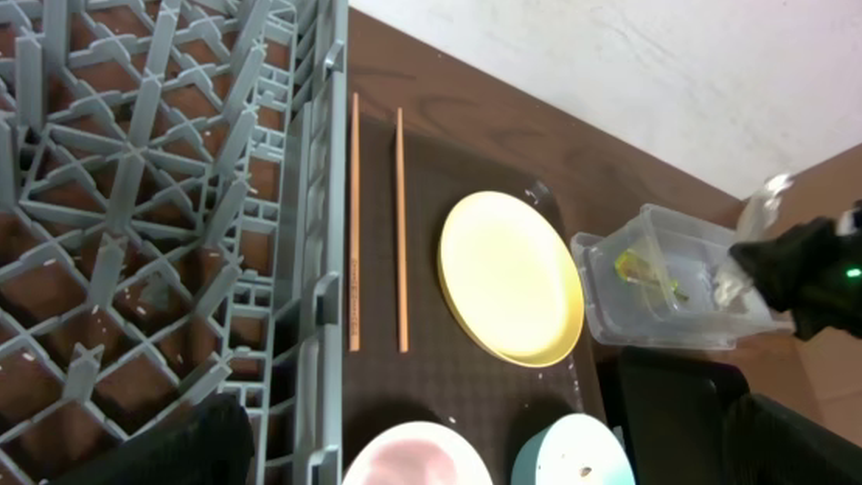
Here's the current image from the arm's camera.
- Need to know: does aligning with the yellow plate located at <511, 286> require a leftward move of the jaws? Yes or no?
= no
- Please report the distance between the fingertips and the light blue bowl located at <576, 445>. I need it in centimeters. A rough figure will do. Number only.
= 40
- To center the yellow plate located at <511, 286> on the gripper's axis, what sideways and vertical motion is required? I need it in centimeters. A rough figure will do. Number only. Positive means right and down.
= (3, 19)
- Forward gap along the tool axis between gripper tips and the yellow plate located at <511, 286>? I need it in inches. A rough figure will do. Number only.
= 14
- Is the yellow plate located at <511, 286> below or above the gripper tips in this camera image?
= above
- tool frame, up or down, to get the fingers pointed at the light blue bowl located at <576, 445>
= down
